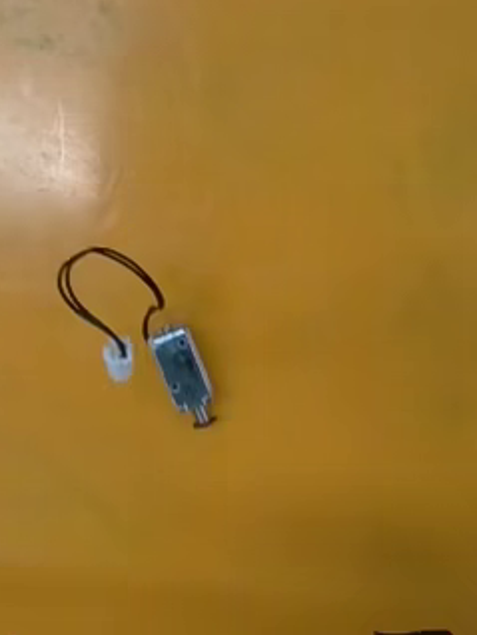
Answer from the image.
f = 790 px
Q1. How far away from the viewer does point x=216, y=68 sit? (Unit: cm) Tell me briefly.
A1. It's about 20.4 centimeters away.

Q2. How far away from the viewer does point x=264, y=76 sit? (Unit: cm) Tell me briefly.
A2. It's about 20.4 centimeters away.

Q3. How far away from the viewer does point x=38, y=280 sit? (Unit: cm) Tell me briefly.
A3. It's about 21.1 centimeters away.

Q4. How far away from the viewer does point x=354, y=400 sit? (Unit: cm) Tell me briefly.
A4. It's about 21.7 centimeters away.

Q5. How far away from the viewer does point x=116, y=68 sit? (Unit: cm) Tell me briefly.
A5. It's about 20.3 centimeters away.

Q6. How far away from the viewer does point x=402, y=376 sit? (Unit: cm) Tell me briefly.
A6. It's about 21.6 centimeters away.

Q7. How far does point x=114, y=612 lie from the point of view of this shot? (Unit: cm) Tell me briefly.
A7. It's roughly 22.5 centimeters from the lens.

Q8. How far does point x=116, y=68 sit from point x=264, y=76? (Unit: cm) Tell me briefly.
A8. roughly 3.9 centimeters

